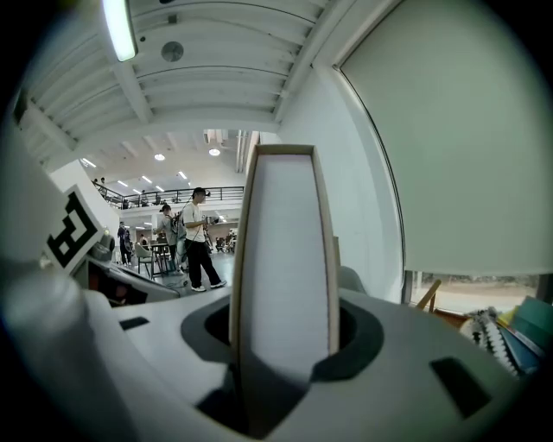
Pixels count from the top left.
From where the picture was taken, the spot at (237, 195) is about 622 cm away.
The depth of the spot at (335, 186) is 87 cm.
The z-distance from the camera to the spot at (175, 138) is 417 cm.
From where the picture was taken, the spot at (339, 141) is about 78 cm away.
Of the spot at (308, 131) and the spot at (219, 196), the one in front from the camera's view is the spot at (308, 131).
The segment joining the spot at (237, 195) and the spot at (335, 186) has a length of 600 cm.
The real-world distance between the spot at (175, 138) and the spot at (339, 141) is approximately 669 cm.
